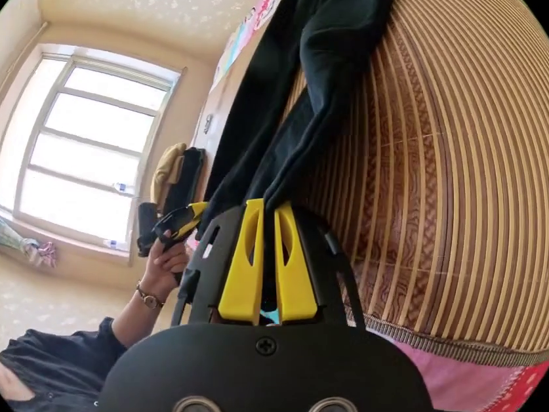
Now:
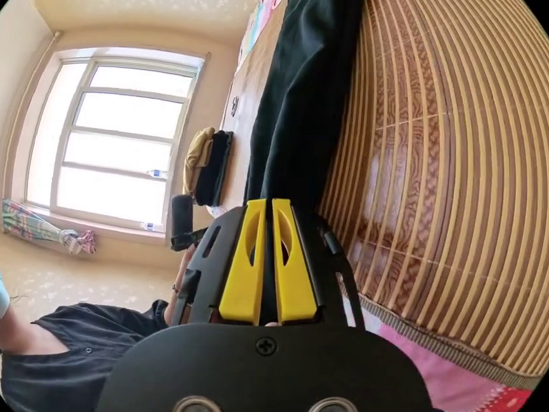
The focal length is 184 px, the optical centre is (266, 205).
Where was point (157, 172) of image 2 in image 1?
[123, 186]
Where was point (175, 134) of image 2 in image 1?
[144, 148]
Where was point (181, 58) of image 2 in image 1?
[157, 69]
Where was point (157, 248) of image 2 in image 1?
[119, 268]
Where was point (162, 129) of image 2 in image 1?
[132, 141]
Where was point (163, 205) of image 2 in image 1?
[128, 222]
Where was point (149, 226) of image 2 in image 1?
[113, 243]
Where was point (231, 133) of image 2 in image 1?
[204, 150]
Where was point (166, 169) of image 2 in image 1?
[132, 184]
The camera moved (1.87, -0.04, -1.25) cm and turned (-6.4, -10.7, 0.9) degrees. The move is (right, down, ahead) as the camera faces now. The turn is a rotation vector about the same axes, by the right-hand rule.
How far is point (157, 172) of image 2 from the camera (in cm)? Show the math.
Match in image 1: (123, 186)
Lens distortion: too large to triangulate
Depth by eye: about 152.2 cm
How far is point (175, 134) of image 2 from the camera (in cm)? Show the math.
Match in image 1: (144, 148)
Lens distortion: too large to triangulate
Depth by eye: about 161.6 cm
